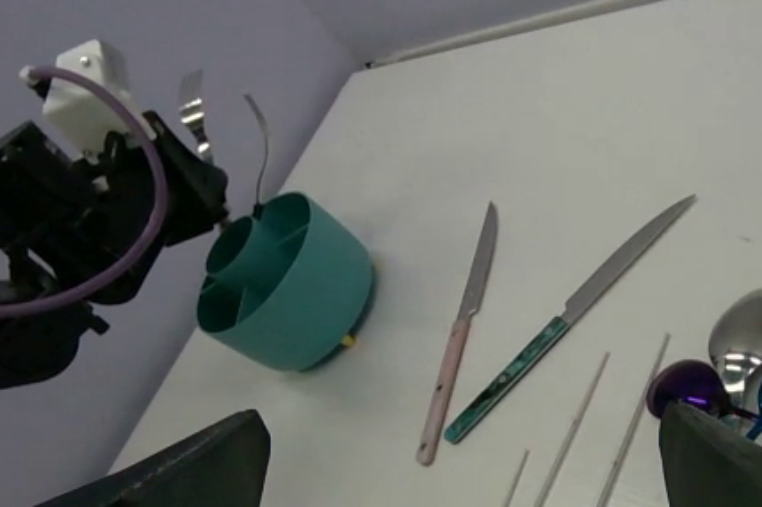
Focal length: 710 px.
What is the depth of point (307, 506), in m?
0.542
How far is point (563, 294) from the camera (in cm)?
49.1
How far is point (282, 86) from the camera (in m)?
0.887
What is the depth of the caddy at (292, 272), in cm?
60.2
